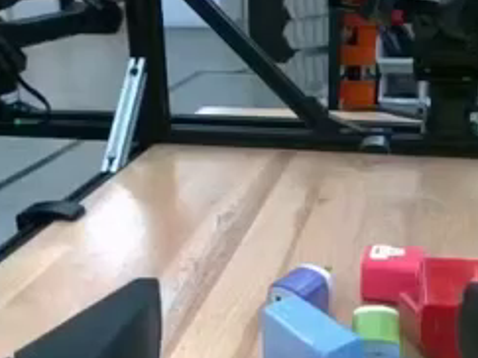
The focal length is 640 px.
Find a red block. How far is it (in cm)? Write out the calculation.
Position in the image: (431, 305)
Edges: (423, 354), (464, 261)
Size in pixels = sqrt((464 - 423)^2 + (354 - 261)^2) = 102 px
True size: about 6.1 cm
Depth = focal length * true size / size in pixels = 640 * 6.1 / 102 = 38.3 cm
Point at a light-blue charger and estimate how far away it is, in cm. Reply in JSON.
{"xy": [313, 351], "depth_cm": 32.4}
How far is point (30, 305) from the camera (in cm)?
45.5
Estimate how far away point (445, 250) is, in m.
0.51
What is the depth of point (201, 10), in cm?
73.7
